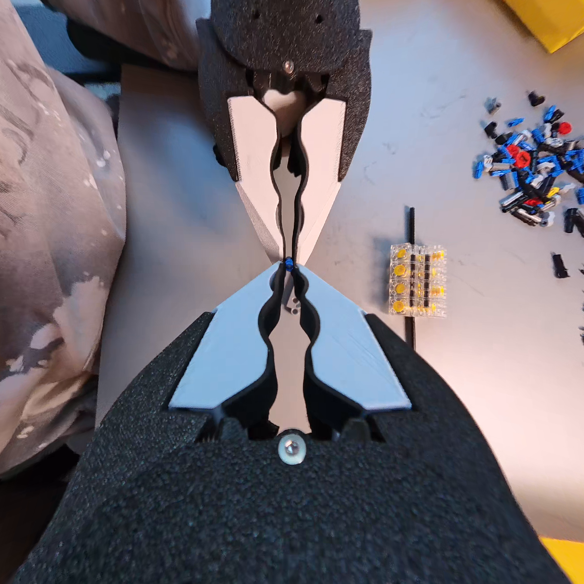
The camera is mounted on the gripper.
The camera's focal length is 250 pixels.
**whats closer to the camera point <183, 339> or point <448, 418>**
Point <448, 418>.

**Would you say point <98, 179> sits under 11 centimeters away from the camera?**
No.

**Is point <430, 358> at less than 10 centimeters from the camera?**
No.

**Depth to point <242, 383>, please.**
Approx. 6.9 centimeters.

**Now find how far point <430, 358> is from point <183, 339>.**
Approx. 22.8 centimeters.

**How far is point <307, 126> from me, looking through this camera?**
Approx. 13.7 centimeters.

